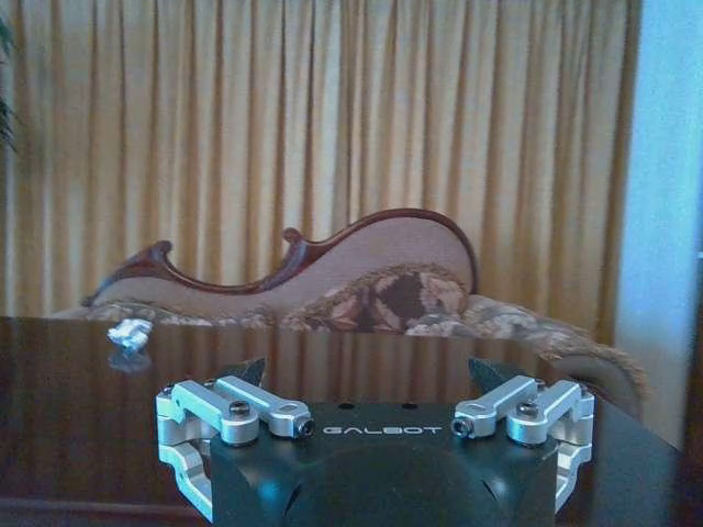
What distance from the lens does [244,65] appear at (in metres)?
2.308

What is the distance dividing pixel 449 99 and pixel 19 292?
8.584 ft

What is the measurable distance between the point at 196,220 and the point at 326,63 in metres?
1.107

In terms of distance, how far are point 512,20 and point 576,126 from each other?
0.682 metres

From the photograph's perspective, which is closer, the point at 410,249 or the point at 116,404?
the point at 116,404

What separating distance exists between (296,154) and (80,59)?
127.3 cm

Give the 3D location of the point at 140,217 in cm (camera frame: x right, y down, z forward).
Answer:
(-115.0, -27.0, 238.2)

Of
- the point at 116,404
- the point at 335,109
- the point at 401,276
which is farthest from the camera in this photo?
the point at 335,109

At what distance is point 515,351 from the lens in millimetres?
634

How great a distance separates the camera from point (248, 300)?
182.3 centimetres

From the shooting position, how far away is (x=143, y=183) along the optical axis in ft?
7.756

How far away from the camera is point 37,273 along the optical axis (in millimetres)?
2384

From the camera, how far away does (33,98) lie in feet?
7.586

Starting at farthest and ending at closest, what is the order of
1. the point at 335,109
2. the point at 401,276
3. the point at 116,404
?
the point at 335,109, the point at 401,276, the point at 116,404

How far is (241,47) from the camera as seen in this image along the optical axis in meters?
2.302

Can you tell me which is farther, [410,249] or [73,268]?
[73,268]

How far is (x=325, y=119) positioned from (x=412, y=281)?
1161mm

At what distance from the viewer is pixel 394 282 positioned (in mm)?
1587

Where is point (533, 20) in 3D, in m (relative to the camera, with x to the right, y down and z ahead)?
(1.021, -1.350, 2.335)

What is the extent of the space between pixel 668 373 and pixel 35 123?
10.661ft

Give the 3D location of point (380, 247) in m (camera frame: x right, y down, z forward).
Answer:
(0.142, -0.079, 1.809)

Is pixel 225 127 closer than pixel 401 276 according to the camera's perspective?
No

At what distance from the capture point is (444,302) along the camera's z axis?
5.127ft
